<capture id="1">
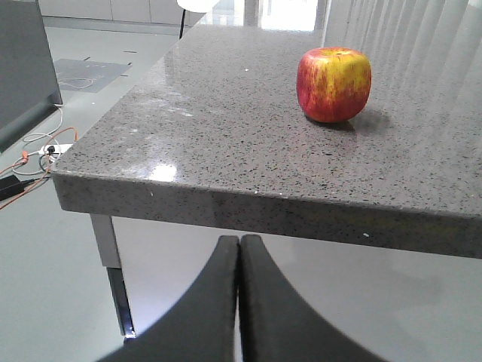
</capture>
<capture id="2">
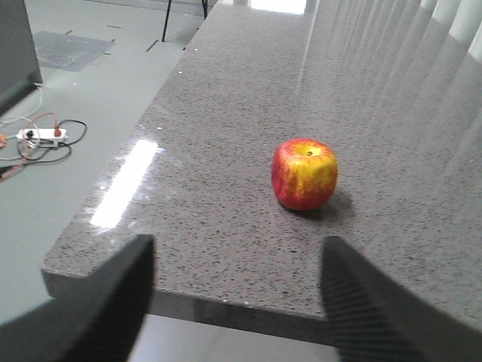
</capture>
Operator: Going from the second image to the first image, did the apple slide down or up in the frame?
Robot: Up
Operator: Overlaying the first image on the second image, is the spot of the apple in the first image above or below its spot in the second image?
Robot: Above
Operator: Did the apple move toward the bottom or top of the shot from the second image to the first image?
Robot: Top
